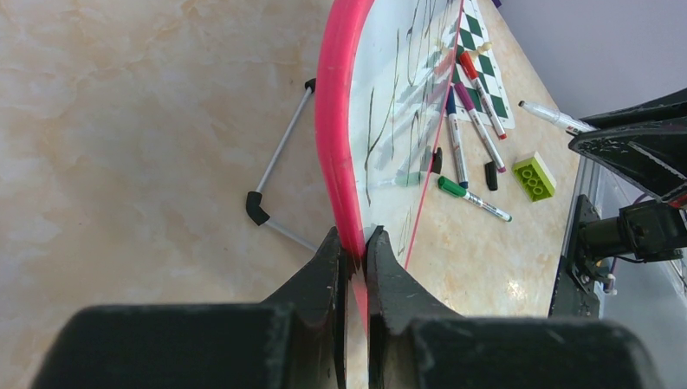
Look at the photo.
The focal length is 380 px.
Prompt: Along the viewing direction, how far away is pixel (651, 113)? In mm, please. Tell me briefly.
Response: Around 255 mm.

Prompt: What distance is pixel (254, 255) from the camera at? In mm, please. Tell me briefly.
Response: The depth is 275 mm.

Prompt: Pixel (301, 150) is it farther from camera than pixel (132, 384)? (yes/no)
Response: yes

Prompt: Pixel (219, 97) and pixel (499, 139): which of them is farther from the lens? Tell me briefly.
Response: I'd go with pixel (499, 139).

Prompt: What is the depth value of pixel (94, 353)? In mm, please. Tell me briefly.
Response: 33 mm.

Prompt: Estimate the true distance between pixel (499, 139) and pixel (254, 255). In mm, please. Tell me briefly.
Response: Close to 432 mm.

